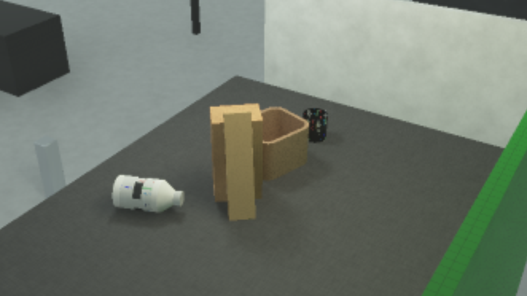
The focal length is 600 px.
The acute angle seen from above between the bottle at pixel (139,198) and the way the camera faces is 80°.
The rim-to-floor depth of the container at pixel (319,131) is 0.061 m.
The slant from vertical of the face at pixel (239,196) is 18°.
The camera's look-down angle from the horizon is 32°.
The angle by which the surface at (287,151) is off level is 90°.
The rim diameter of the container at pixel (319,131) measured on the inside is 0.056 m.
